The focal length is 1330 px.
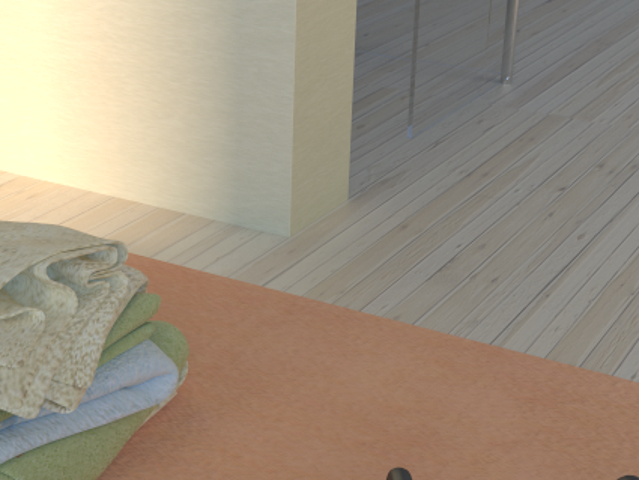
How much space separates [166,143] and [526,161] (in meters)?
0.69

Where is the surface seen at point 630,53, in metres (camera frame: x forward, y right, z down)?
(3.19, 0.73, -0.44)

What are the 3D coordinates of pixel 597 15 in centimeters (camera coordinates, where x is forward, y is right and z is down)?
(356, 73, -59)

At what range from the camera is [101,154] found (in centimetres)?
217

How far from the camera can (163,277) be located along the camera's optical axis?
188 centimetres

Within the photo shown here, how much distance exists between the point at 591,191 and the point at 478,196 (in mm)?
197

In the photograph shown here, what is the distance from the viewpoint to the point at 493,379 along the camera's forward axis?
1635 mm

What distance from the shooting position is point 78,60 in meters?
2.13

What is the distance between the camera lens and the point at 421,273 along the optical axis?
194cm

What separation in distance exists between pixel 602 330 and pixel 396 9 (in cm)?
138

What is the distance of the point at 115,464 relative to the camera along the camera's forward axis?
142 cm

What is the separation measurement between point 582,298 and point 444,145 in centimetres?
68

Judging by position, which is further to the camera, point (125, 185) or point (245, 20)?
point (125, 185)

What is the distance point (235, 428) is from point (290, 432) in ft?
0.21

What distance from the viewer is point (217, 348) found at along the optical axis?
1685mm

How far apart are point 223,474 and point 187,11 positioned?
84 cm

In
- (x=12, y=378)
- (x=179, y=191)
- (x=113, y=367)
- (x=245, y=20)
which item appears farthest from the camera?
(x=179, y=191)

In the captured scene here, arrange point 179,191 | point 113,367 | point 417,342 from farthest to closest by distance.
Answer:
point 179,191 → point 417,342 → point 113,367

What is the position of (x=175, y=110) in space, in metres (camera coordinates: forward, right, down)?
(2.07, -0.23, -0.20)

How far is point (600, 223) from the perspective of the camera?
2145 mm

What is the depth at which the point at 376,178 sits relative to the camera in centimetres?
231

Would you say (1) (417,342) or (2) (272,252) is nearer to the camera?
(1) (417,342)

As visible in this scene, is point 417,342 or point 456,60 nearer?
point 417,342
